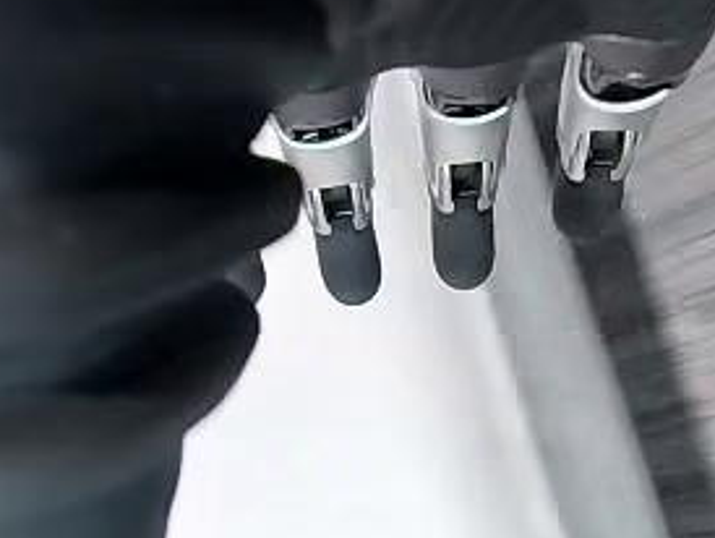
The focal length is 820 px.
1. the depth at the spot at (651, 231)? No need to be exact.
Estimated at 0.75 m.
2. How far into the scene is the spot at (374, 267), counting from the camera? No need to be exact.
Approximately 0.20 m.
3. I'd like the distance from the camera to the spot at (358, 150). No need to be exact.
Estimated at 0.14 m.
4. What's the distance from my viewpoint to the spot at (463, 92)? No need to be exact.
Around 0.14 m.
